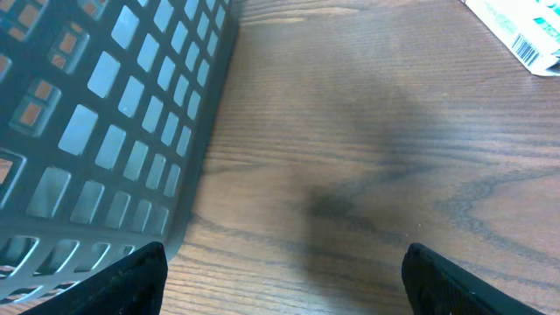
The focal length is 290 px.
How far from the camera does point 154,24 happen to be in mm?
191

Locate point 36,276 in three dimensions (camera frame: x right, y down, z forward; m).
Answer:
(-0.116, 0.056, 0.133)

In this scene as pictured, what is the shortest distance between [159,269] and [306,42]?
0.901ft

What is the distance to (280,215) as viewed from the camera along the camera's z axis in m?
0.241

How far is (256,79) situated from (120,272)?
259mm

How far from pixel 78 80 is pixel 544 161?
11.77 inches

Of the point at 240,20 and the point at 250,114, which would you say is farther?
the point at 240,20

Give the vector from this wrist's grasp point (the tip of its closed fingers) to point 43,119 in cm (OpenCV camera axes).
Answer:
(-10.6, -5.1, 3.1)

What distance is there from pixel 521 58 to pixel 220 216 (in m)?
0.286

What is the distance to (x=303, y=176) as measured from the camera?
0.815 feet

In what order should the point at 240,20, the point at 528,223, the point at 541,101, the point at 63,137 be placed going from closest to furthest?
the point at 63,137 < the point at 528,223 < the point at 541,101 < the point at 240,20

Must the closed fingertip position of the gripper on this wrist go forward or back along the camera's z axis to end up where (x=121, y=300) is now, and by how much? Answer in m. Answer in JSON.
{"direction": "back", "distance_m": 0.024}

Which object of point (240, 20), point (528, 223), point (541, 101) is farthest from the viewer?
point (240, 20)

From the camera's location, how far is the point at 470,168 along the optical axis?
0.699 feet

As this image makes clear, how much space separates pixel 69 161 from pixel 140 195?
55 millimetres

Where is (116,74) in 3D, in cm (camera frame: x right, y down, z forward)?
(-9.6, -4.8, 16.4)

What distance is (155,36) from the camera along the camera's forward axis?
19.3cm

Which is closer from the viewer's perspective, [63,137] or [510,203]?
[63,137]

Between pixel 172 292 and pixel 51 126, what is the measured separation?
6.80 inches

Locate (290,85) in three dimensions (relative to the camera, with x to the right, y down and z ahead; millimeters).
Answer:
(8, -74, 289)

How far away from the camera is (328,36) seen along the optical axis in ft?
0.982

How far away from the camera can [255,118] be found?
28.5 centimetres

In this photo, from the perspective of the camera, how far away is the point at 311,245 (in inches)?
8.85

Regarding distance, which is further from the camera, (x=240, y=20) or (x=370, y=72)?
(x=240, y=20)

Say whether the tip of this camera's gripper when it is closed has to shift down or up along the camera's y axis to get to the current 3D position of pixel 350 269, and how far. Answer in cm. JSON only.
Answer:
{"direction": "down", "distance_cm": 4.9}

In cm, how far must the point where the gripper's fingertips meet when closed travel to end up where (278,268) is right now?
14.1

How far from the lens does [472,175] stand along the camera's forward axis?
8.29 inches
